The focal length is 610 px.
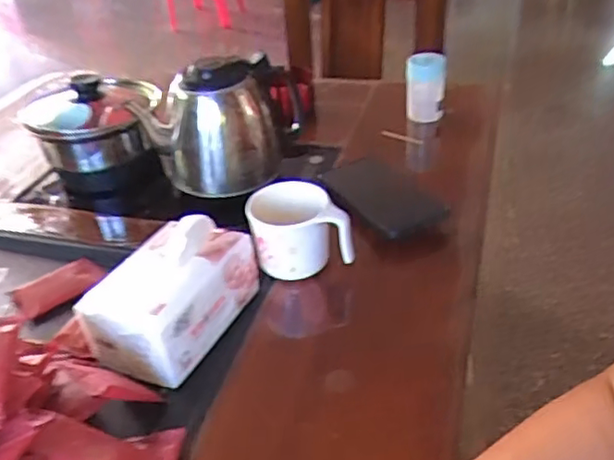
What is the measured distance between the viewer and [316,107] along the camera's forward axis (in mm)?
933

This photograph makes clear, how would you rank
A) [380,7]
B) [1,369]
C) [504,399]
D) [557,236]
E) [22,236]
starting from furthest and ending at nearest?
[557,236]
[380,7]
[504,399]
[22,236]
[1,369]

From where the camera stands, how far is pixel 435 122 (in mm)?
865

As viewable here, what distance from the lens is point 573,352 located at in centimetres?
146.1

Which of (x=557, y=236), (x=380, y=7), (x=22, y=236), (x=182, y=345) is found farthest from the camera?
(x=557, y=236)

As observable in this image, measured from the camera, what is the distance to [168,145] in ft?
2.290

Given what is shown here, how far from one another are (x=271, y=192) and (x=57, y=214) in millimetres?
307

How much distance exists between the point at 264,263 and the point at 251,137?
0.850 ft

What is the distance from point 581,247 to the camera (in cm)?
178.0

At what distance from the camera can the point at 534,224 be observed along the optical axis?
1851 mm

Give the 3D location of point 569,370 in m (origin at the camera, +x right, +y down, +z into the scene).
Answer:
(0.611, 0.329, 1.421)

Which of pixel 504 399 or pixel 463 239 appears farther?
pixel 504 399

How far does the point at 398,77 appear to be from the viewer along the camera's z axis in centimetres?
190.7

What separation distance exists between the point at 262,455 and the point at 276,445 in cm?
1.3

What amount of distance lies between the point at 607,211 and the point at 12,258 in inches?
69.27

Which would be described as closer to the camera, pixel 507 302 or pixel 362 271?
pixel 362 271

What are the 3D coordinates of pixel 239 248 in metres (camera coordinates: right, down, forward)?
(-0.060, 0.017, 0.547)

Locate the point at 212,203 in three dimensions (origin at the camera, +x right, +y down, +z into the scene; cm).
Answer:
(-11.0, -3.1, 70.7)

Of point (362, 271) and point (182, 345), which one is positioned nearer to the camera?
point (182, 345)

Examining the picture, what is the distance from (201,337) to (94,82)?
383mm

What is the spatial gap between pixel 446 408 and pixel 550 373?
1.076m

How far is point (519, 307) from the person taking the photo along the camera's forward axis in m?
1.593

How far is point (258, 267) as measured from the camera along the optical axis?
22.98 inches
